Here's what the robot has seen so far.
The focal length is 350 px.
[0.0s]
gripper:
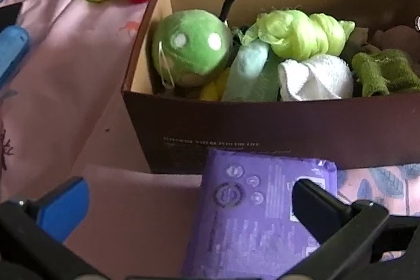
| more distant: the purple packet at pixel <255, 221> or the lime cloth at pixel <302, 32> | The lime cloth. |
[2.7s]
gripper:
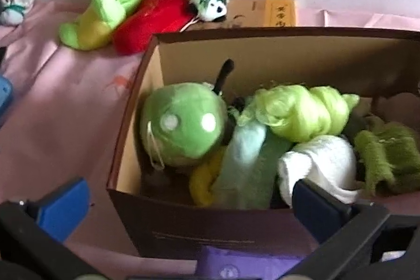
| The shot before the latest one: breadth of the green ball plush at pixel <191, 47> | 0.077 meters. |
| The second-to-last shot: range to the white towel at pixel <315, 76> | 0.272 meters. |
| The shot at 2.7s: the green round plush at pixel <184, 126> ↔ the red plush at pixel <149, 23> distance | 0.308 meters. |
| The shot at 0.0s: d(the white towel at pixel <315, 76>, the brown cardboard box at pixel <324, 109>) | 0.051 meters. |
